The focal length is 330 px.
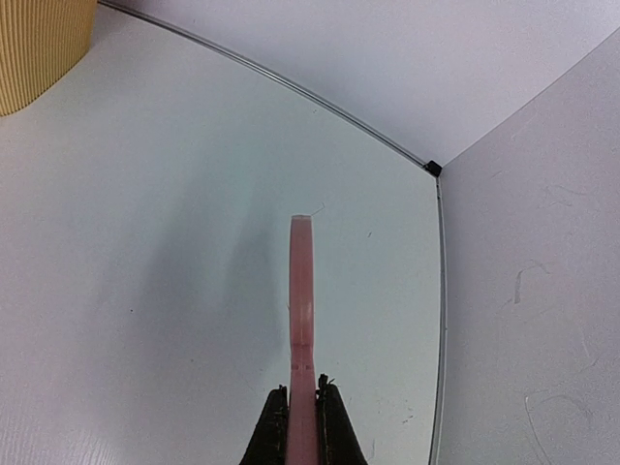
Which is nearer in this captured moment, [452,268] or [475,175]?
[452,268]

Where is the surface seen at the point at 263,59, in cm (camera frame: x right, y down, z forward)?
(-6.6, -28.4, 49.2)

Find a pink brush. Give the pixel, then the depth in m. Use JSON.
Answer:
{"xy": [301, 310], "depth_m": 0.127}

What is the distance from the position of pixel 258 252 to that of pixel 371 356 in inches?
6.65

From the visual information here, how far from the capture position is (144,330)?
0.25 meters

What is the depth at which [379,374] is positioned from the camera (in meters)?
0.34

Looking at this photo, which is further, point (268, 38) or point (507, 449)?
point (268, 38)

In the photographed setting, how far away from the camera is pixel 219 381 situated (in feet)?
0.86

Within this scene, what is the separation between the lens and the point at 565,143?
356 mm

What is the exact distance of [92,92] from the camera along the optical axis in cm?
31.9

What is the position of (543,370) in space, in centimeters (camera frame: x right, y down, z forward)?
(26.7, 15.2, 28.1)

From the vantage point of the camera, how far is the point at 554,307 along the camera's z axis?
0.30 metres

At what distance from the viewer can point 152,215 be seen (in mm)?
300

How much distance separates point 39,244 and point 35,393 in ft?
0.42

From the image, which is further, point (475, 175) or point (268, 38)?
point (475, 175)

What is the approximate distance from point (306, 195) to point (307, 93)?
21.7cm

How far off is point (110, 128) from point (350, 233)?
311mm

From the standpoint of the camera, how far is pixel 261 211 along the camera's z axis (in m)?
0.36
